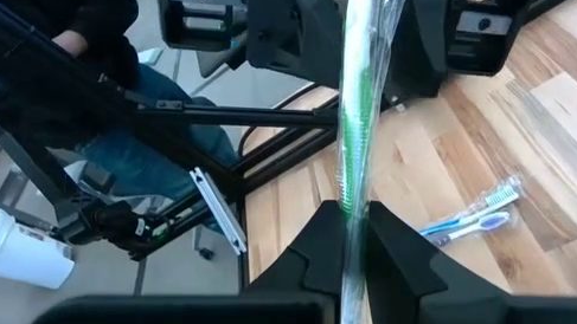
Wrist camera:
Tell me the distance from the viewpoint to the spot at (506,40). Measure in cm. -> ~19.5 centimeters
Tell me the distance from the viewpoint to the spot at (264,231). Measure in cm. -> ~60.6 centimeters
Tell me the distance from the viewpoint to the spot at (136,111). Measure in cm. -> ~53.3 centimeters
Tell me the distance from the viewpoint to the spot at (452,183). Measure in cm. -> ~44.6 centimeters
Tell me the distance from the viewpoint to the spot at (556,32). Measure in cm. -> ~45.9 centimeters
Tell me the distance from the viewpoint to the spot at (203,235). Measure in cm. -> ~205.7 centimeters
